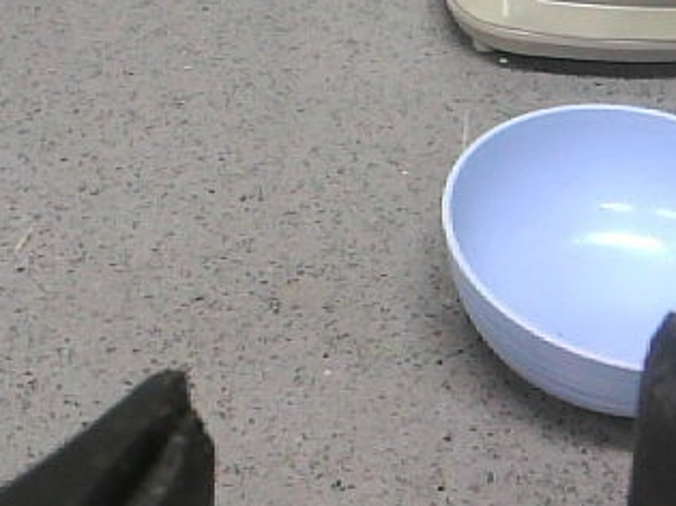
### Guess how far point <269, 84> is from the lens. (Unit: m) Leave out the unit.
0.503

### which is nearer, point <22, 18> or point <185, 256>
point <185, 256>

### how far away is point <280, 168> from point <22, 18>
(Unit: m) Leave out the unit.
0.173

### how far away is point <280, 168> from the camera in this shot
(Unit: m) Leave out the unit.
0.458

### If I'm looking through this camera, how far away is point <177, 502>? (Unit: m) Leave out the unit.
0.102

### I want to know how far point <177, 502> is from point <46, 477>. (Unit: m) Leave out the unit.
0.015

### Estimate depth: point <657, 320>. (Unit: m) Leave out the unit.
0.390

